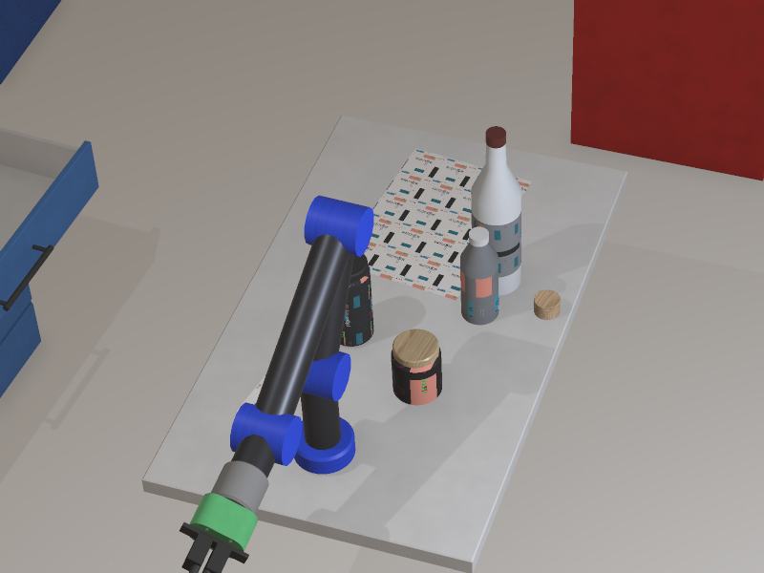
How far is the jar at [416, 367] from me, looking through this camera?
Its depth is about 3.17 m.
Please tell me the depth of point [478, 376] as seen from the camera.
The camera is 3.26 m from point [478, 376].
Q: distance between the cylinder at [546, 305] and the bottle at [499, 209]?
Estimated: 0.18 m.
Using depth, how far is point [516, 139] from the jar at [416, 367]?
1.62 m
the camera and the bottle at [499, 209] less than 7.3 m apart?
yes
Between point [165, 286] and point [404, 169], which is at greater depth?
Point [165, 286] is the farther one.
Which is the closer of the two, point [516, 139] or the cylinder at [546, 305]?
The cylinder at [546, 305] is nearer the lens.
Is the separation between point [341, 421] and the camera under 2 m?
no
